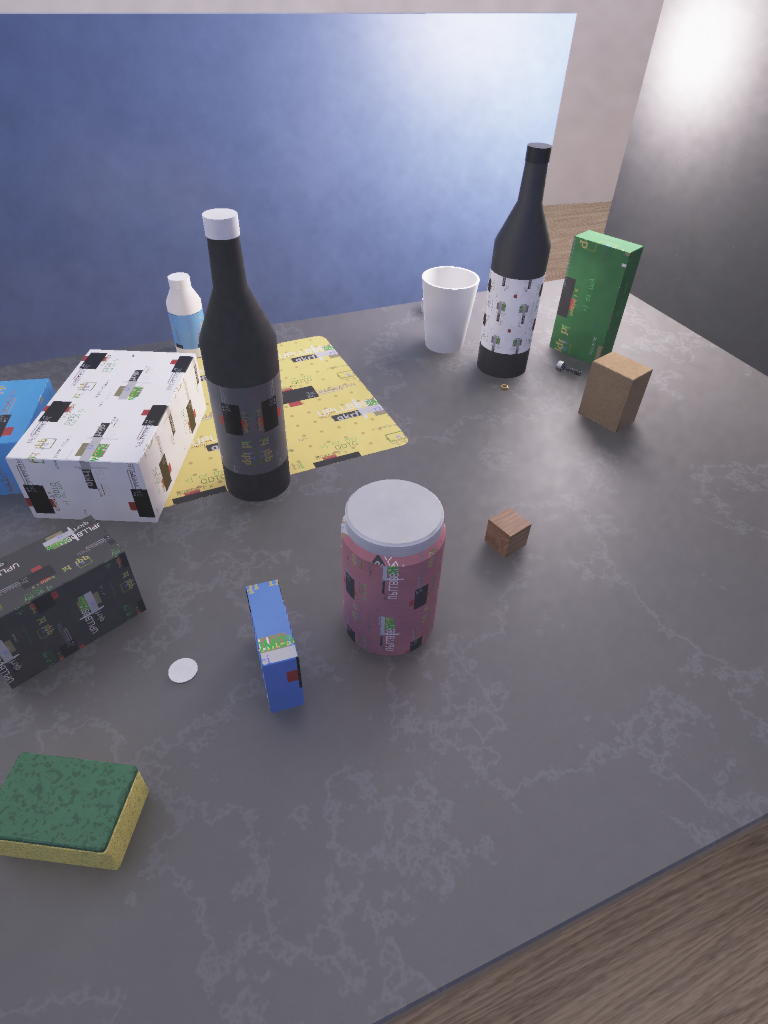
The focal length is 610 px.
The depth of the coin seen at 183,670 is 21.3 inches.
From the camera's viewpoint, the farther of the box seen at 275,646 and the bottle seen at 184,314 is the bottle.
The range from the camera to the point at 91,826 is 16.1 inches.
The jar seen at 391,565 lies at roughly 18.6 inches from the camera.
Seen from the camera, the point at 443,299 lies at a depth of 35.8 inches.
Comparing the point at 255,512 with the point at 568,665, the object at greater depth is the point at 255,512.
The distance between the lens and the point at 344,822 is 17.9 inches.
